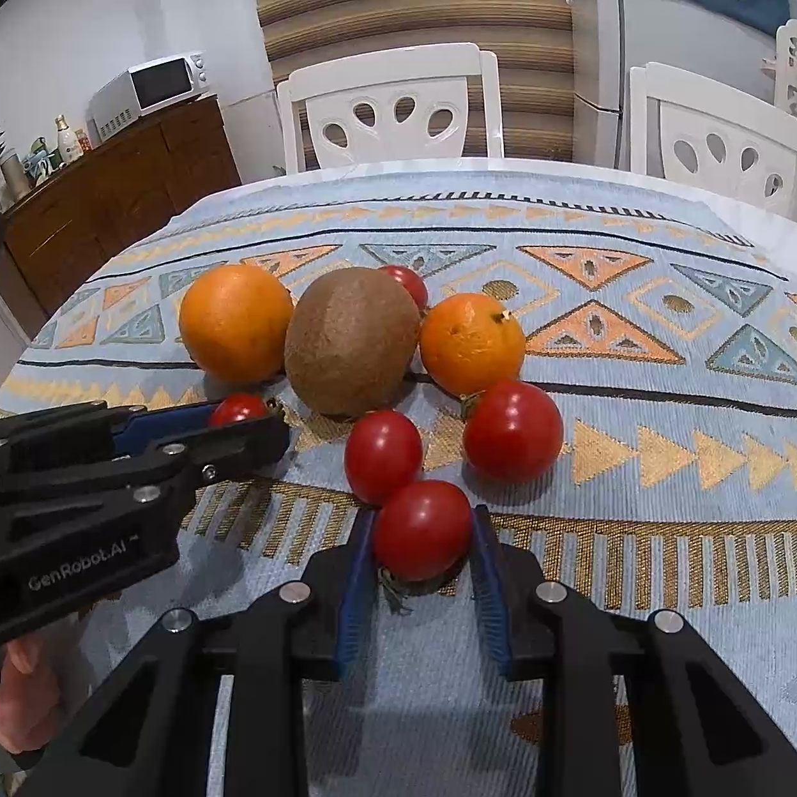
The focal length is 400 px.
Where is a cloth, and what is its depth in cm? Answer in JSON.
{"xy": [715, 485], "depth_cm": 11.8}
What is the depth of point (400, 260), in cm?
22.5
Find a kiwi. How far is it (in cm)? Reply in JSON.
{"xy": [354, 329], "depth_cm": 13.2}
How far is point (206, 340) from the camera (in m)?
0.15
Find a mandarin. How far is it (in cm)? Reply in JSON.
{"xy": [470, 341], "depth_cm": 13.3}
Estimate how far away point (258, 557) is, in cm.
12.5
